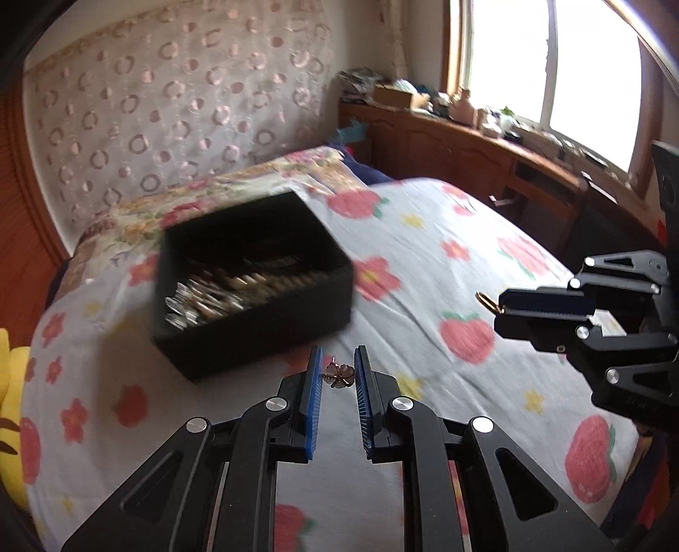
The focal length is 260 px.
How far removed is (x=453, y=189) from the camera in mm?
377

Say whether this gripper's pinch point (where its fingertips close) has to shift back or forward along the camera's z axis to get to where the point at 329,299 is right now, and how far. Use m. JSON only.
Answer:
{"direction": "forward", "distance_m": 0.028}

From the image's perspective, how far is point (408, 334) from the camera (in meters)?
0.187

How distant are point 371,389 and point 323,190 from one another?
3.151 feet

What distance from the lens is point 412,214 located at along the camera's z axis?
0.309m

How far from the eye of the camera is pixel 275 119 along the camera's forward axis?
1.629 m

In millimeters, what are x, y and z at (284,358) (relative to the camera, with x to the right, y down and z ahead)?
(-38, 48, 173)

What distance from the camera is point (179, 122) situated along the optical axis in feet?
4.175

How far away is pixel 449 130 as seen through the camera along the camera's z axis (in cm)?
114.2

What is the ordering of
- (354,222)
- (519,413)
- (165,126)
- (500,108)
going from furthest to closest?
1. (165,126)
2. (500,108)
3. (354,222)
4. (519,413)

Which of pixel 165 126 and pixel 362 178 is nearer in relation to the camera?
pixel 362 178

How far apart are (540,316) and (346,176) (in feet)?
3.482

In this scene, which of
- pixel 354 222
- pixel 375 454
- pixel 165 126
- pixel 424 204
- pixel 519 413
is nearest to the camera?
pixel 375 454

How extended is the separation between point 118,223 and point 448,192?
1182 mm

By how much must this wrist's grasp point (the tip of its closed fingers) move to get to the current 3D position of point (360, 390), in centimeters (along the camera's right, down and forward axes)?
(0.8, 0.2, -4.1)

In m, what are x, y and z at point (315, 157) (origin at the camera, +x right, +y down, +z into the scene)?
(-0.117, -0.645, 1.167)

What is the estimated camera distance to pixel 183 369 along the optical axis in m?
0.139

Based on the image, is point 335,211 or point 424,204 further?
point 424,204

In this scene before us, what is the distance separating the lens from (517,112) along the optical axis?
3.617 feet

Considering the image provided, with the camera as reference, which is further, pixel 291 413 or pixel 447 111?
pixel 447 111

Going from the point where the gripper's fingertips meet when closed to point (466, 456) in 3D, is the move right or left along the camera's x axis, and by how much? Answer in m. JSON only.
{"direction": "right", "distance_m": 0.038}

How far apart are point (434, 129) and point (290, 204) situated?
1.423 metres

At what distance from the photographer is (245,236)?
0.744ft

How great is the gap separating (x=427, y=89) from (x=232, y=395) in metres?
2.125

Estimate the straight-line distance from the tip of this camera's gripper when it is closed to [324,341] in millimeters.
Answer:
53

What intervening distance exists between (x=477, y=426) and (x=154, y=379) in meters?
0.203

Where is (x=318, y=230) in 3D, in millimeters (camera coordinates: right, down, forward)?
(-15, -43, 189)
